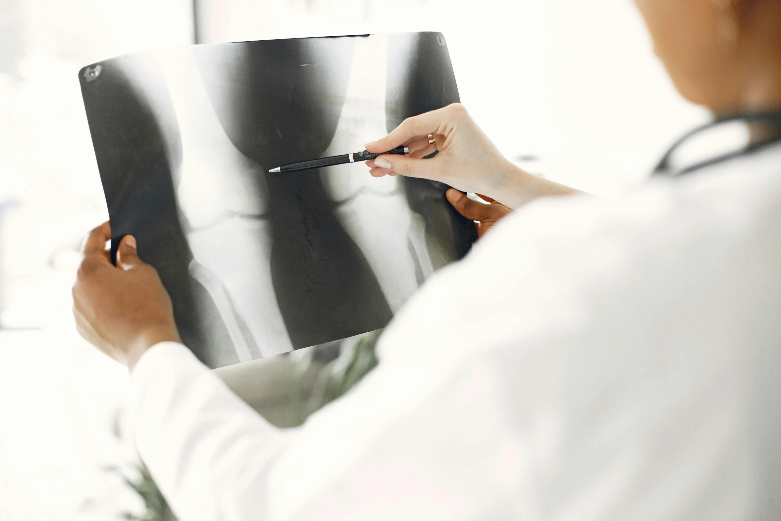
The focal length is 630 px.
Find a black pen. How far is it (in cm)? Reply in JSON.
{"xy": [336, 161], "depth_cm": 52.2}
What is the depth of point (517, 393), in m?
0.27
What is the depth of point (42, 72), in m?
0.51
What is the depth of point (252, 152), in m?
0.51
